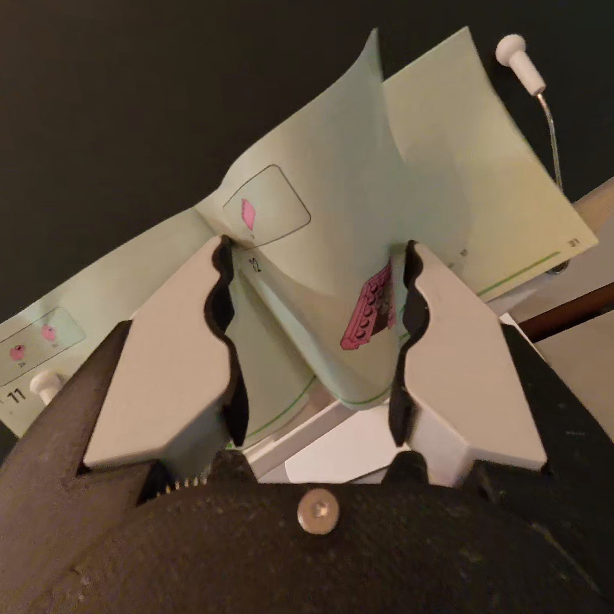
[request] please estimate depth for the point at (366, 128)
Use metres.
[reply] It's roughly 0.109 metres from the lens.
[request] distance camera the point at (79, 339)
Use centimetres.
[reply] It's 15.8 centimetres away.
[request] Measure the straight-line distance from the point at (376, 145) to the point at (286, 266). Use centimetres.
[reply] It's about 5.3 centimetres.
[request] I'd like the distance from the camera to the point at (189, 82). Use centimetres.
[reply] The depth is 12.4 centimetres.
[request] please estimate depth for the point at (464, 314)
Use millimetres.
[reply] It's about 92 millimetres away.
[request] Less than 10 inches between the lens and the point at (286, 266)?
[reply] Yes
